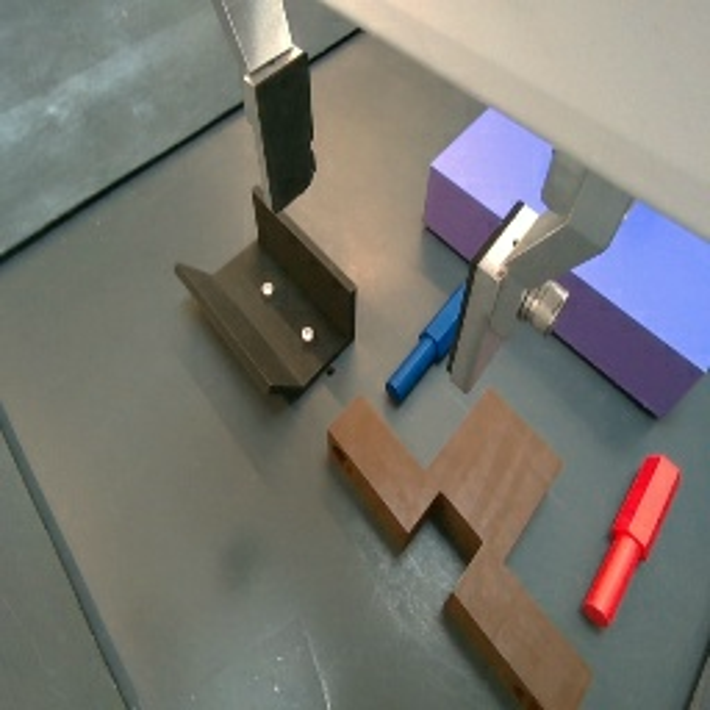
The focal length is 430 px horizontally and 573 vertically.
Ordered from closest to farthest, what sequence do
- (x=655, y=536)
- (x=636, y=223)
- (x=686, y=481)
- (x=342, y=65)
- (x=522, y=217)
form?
(x=522, y=217) < (x=655, y=536) < (x=686, y=481) < (x=636, y=223) < (x=342, y=65)

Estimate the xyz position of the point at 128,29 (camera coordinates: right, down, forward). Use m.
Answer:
(-0.221, -0.247, 0.433)

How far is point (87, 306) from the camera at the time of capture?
370mm

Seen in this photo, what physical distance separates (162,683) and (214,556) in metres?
0.059

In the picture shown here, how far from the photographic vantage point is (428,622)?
0.266 meters

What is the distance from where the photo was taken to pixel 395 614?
268 millimetres

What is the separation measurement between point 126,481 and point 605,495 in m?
0.338

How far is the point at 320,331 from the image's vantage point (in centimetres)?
35.4

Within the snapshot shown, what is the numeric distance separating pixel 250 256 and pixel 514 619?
29.3 centimetres

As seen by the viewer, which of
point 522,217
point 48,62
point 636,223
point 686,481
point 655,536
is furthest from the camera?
point 48,62

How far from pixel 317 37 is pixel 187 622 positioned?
1.654ft

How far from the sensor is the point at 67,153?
1.341 ft

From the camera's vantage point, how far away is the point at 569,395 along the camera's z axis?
13.27 inches

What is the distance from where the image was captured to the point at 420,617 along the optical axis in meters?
0.267

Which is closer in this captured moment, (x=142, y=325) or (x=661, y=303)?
(x=661, y=303)

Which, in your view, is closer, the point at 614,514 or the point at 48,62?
the point at 614,514

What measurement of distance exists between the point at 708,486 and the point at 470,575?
0.197 metres

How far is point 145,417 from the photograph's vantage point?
0.325m

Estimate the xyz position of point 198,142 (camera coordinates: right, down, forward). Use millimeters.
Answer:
(-162, -173, 468)

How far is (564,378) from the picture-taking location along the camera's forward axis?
1.128ft

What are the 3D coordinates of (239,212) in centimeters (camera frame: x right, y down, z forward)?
(-10.5, -10.5, 42.3)

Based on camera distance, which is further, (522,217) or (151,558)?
(151,558)

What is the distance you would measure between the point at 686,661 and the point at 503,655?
0.124m
